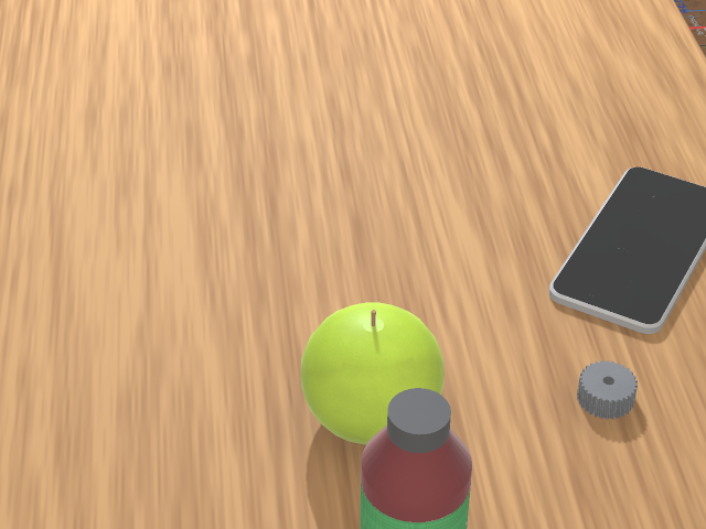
In this picture, how far from the camera is the point at (231, 484)? A rough figure will do. Answer: 780 mm.
The gear near (607, 389) is how far from the camera? A rough figure will do. Answer: 815 mm.
Find out if the phone near (640, 250) is farther than 1300 mm from the camera
Answer yes or no. Answer: No.
How far back from the lens is the bottle near (416, 467)? A rough figure will do. Answer: 658 mm.
Is it the case that the point at (385, 414) is closer to the camera than the point at (373, 142)? Answer yes or no. Answer: Yes.
distance from camera to the point at (307, 331)? A rough figure will do. Answer: 874 mm.
